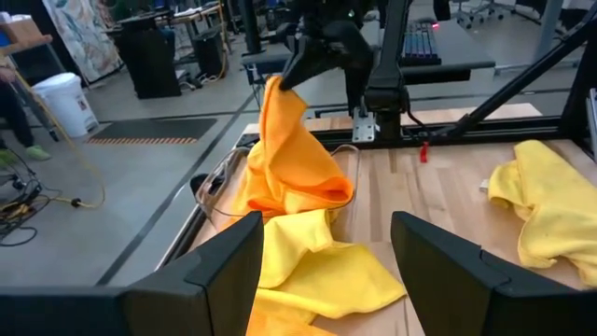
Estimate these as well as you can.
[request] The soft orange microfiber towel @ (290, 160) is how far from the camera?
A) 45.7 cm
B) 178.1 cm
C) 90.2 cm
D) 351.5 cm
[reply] A
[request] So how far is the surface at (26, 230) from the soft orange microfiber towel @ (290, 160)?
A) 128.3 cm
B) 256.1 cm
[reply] B
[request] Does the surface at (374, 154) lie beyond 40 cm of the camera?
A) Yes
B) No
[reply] A
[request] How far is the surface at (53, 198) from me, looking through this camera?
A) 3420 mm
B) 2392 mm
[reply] B
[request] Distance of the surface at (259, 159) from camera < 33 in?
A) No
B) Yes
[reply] B
